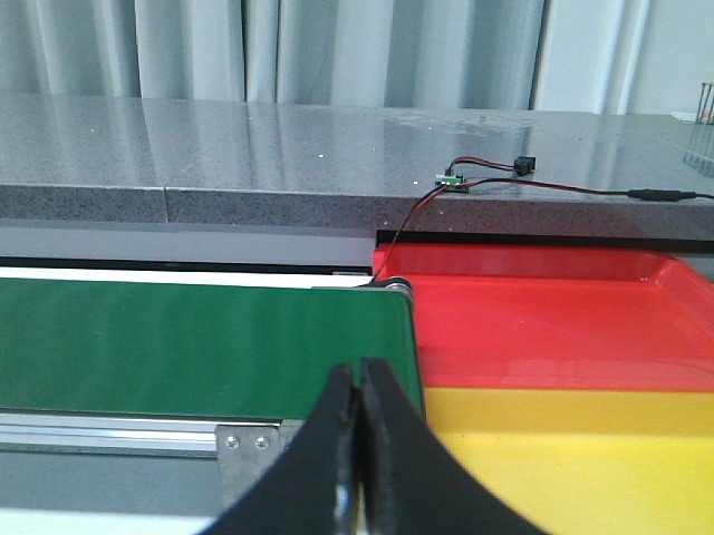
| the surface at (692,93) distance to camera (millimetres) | 1152 |
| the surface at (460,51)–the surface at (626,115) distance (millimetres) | 369 |
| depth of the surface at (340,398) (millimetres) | 95 |
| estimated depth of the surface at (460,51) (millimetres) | 1175 |
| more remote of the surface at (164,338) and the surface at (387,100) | surface at (387,100) |
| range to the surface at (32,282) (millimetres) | 423 |
